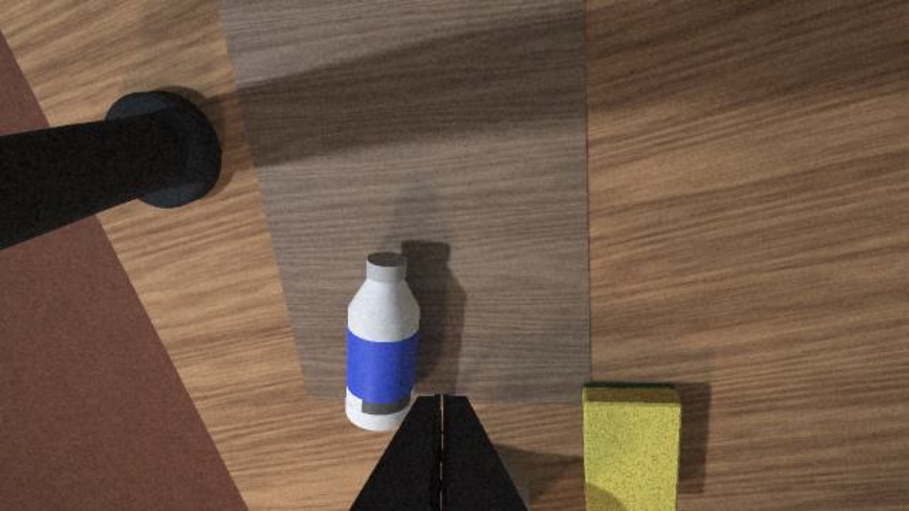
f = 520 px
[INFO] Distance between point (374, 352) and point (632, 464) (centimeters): 22.4
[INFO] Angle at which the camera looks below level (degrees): 67
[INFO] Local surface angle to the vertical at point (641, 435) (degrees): 90
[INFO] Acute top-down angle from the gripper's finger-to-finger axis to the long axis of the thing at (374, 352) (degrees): 84
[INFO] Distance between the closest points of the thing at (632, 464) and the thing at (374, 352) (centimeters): 13.6
